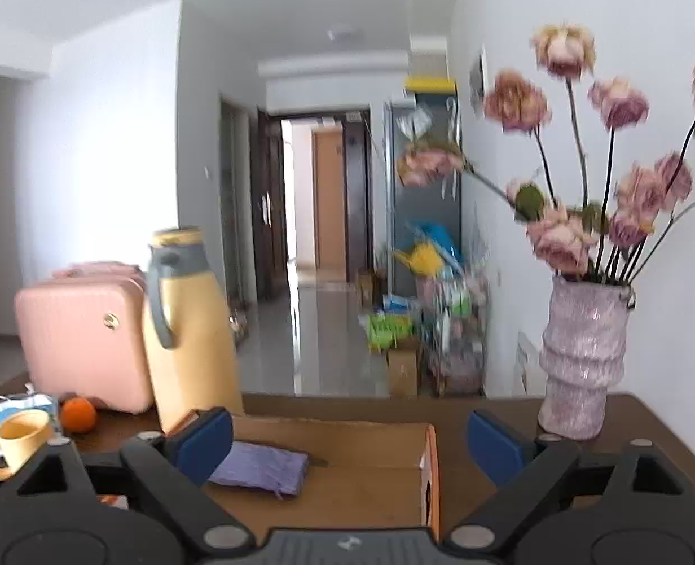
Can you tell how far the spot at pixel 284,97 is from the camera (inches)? Maybe 180.3 in.
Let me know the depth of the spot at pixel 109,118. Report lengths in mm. It's 2680 mm away.
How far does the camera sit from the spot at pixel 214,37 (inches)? It's about 122.7 in away.
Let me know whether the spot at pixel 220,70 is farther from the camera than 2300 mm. yes
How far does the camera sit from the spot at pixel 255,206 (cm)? Approximately 429.4 cm.
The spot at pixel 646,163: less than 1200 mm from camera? yes
